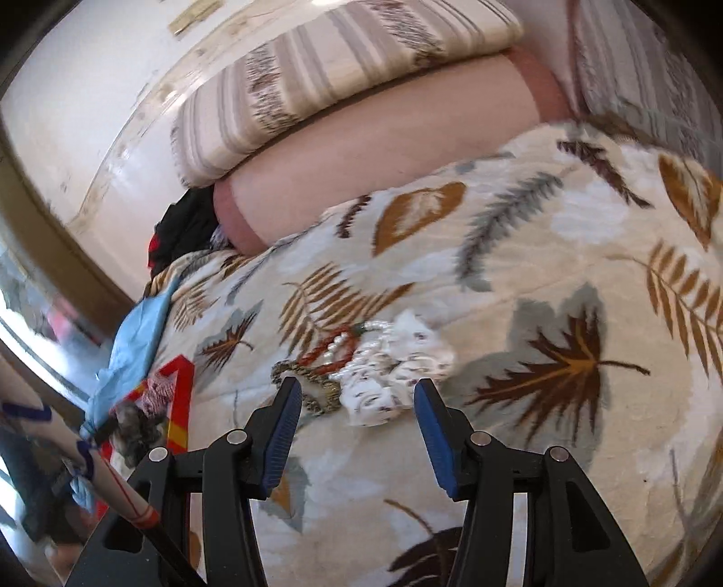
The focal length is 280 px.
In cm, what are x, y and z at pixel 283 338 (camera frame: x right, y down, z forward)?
(-8.3, 3.0, 30.8)

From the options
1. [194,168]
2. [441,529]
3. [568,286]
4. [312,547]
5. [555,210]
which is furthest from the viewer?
[194,168]

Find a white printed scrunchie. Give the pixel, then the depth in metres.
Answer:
[398,375], 0.179 metres

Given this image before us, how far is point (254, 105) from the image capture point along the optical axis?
0.36 m

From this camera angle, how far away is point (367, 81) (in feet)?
1.08

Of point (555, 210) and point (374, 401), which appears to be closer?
point (374, 401)

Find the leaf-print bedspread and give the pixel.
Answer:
[565,280]

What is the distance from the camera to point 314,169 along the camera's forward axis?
18.13 inches

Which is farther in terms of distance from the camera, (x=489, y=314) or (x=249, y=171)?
(x=249, y=171)

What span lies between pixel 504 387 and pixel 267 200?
1.702ft

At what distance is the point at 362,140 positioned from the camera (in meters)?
0.42

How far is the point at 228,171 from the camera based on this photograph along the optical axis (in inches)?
19.09

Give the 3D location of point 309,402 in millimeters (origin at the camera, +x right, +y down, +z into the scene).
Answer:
(-42, 80, 234)

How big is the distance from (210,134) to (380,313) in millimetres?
478

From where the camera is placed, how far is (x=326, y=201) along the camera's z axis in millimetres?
496

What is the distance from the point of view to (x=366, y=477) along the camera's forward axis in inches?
6.61

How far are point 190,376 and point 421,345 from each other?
1.123 feet

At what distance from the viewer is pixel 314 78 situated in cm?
32.7

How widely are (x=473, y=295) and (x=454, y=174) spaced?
25.2 cm
